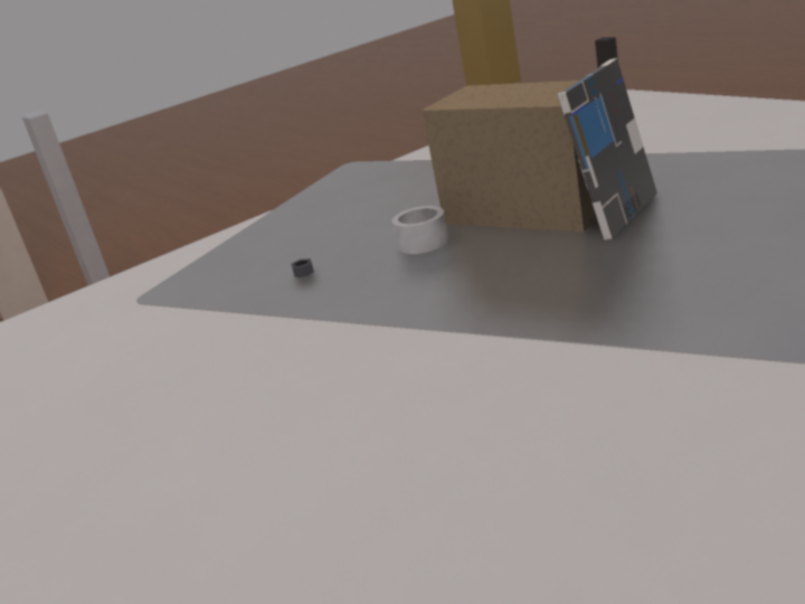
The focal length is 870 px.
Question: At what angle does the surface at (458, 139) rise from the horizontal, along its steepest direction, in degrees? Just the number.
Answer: 90

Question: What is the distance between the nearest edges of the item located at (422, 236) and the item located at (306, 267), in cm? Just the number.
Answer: 5

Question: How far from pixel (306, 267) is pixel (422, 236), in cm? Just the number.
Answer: 7

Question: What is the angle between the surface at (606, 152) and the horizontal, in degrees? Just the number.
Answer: 78

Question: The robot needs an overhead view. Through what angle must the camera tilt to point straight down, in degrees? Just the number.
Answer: 65

